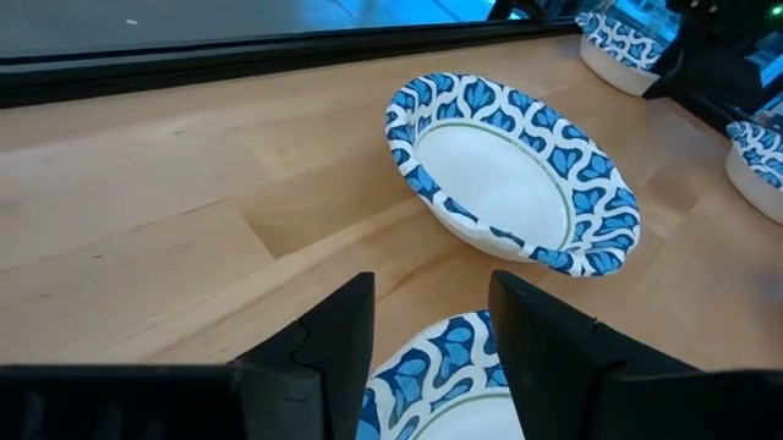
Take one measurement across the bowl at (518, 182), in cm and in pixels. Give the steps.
Real size ≈ 16.6 cm
Opposite edges: (392, 97), (626, 253)
Apparent size = √((626 - 392)² + (253 - 97)²) = 281 px
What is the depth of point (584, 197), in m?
0.287
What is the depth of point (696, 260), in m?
0.325
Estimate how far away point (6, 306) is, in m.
0.147
